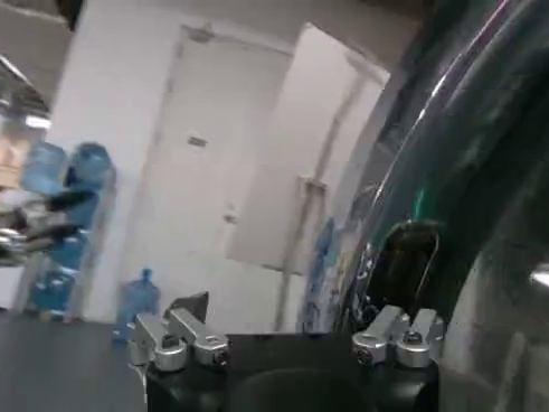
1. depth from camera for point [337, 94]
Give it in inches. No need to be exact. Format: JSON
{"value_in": 58}
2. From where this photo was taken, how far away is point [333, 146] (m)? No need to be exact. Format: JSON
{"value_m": 1.52}
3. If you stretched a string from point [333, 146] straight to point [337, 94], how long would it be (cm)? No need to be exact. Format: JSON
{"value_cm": 20}
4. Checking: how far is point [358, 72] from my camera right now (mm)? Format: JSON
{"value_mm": 1473}
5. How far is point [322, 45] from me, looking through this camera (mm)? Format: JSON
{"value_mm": 1396}
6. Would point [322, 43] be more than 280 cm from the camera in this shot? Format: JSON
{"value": false}
